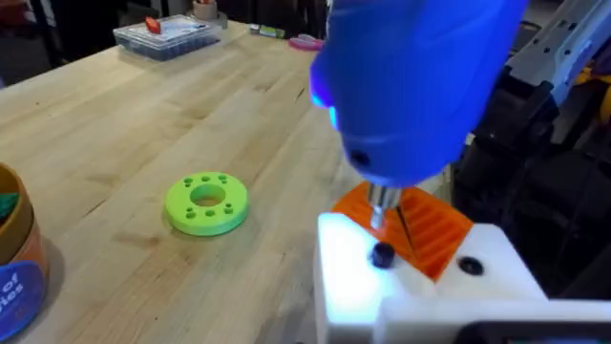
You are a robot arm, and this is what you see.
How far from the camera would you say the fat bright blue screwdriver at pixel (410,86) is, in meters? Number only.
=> 0.082
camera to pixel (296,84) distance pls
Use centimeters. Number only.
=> 69.3
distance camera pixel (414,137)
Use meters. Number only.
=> 0.091
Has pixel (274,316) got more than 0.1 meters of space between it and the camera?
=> yes
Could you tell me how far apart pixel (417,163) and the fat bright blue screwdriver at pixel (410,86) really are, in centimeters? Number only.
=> 2.4
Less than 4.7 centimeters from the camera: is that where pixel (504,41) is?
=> no
